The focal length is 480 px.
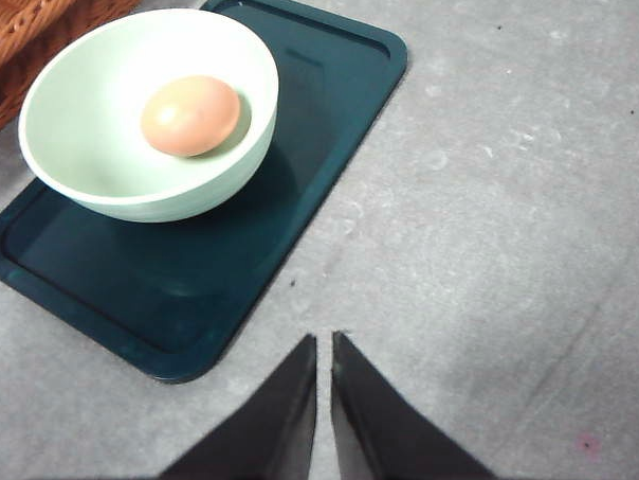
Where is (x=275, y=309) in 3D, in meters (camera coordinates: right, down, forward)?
(-0.023, 0.037, 0.255)

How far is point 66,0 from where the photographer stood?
287 millimetres

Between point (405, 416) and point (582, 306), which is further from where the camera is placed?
point (582, 306)

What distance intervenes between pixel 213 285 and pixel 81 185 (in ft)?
0.277

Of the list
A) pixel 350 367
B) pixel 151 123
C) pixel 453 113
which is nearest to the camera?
pixel 350 367

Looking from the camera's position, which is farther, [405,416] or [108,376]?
[108,376]

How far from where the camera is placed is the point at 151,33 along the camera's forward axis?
0.281 meters

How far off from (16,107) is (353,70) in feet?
0.741

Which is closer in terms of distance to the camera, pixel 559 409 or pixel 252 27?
pixel 559 409

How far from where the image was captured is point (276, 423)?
0.081 m

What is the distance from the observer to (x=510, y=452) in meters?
0.217

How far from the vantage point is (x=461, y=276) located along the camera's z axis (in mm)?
257

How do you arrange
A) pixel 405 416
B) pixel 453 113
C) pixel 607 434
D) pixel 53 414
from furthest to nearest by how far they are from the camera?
1. pixel 453 113
2. pixel 53 414
3. pixel 607 434
4. pixel 405 416

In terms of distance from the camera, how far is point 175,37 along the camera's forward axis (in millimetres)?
284

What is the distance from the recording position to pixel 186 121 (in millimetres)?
267

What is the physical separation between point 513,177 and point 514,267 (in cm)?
5.8

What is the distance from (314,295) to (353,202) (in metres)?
0.061

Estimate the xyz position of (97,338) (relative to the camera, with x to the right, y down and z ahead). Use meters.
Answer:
(-0.113, 0.050, 0.248)

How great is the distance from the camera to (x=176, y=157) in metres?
0.296

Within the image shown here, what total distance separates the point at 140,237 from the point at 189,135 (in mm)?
66

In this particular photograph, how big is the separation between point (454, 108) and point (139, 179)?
0.663 ft

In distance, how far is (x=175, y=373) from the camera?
0.236m

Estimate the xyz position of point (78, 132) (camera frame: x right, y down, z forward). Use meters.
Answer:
(-0.135, -0.060, 0.270)
